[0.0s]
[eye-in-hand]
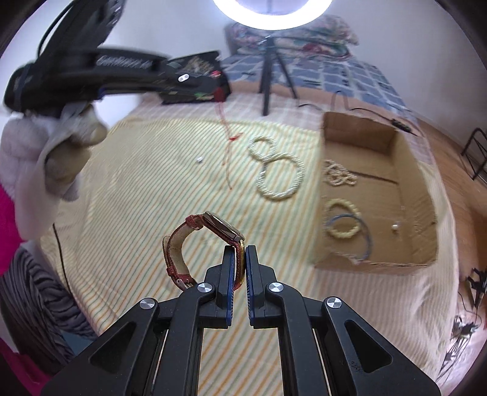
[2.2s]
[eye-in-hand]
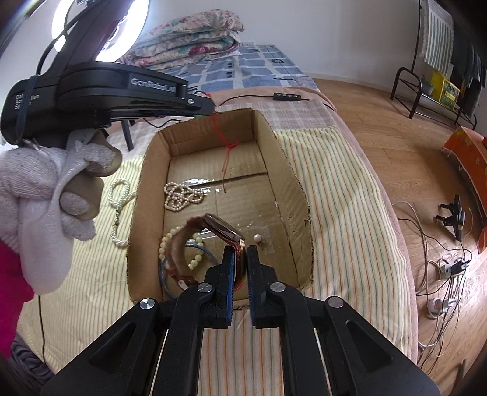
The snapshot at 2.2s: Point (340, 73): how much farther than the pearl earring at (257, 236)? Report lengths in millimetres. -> 994 mm.
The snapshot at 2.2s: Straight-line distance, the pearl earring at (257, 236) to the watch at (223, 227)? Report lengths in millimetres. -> 90 mm.
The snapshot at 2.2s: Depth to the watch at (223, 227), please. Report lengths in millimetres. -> 123 mm.
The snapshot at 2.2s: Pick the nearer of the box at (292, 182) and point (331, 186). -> The box at (292, 182).
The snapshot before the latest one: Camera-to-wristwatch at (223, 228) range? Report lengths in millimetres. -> 125 mm.
